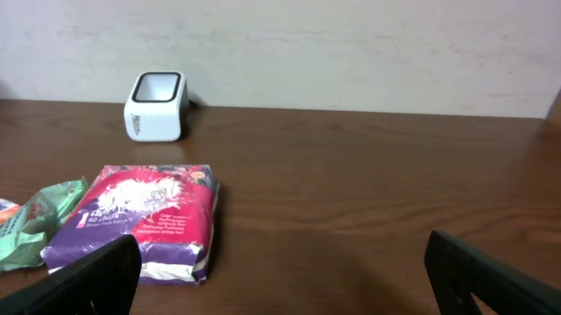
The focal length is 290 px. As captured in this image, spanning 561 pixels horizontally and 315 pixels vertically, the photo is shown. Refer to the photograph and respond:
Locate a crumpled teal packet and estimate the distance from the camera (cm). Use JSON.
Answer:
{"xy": [35, 222], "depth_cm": 26.2}

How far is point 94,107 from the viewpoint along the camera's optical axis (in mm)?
597

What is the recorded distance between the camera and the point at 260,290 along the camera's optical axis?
255mm

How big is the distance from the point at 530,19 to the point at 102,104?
33.25 inches

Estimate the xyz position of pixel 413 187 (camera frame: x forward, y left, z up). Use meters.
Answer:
(0.389, -0.186, -0.043)

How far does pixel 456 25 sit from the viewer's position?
510 mm

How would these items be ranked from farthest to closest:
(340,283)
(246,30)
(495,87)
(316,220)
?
(495,87), (246,30), (316,220), (340,283)

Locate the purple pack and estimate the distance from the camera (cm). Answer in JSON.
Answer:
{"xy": [145, 220], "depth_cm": 24.3}

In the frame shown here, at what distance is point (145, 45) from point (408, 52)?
504mm

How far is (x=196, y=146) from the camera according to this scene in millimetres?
470

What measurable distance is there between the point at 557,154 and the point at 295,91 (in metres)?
0.467

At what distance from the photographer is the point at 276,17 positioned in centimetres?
51.3

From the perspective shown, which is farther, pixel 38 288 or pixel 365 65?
pixel 365 65

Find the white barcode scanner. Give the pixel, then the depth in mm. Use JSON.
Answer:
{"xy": [156, 105], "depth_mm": 451}

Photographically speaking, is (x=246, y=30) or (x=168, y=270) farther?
(x=246, y=30)

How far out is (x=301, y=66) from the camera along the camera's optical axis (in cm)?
55.9

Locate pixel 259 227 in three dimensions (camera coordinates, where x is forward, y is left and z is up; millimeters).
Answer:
(321, 20, -80)

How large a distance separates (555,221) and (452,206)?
0.373 ft

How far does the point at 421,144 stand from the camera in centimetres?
49.4

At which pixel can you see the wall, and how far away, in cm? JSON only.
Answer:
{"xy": [351, 44], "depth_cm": 53.3}

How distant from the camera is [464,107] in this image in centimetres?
59.2
